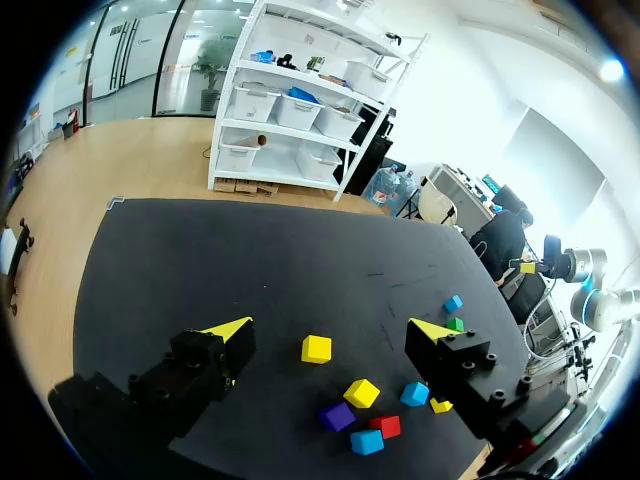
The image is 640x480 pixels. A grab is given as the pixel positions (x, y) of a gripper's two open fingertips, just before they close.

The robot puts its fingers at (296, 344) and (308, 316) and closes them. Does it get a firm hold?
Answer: No

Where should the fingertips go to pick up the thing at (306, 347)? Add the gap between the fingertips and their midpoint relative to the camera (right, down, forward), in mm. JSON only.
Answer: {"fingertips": [[294, 348], [331, 353]], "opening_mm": 53, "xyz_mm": [-21, 142, 254]}

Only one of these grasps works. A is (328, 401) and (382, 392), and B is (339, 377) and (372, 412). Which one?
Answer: B

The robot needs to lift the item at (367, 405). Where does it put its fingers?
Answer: [[353, 375], [361, 413]]

